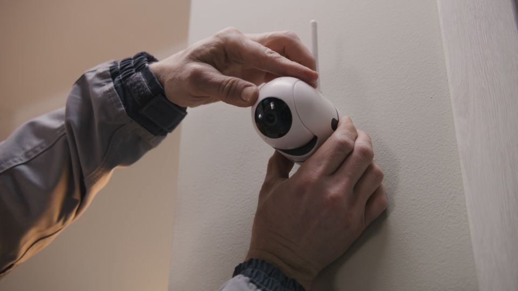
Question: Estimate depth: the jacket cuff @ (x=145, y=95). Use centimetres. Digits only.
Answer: 71.2

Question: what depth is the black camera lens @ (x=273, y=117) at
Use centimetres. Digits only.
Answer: 57.0

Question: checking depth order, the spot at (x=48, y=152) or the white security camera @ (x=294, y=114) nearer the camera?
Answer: white security camera @ (x=294, y=114)

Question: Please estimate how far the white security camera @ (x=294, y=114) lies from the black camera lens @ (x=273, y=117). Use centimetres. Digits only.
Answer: 2.5

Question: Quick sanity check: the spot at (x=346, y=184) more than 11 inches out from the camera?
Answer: yes

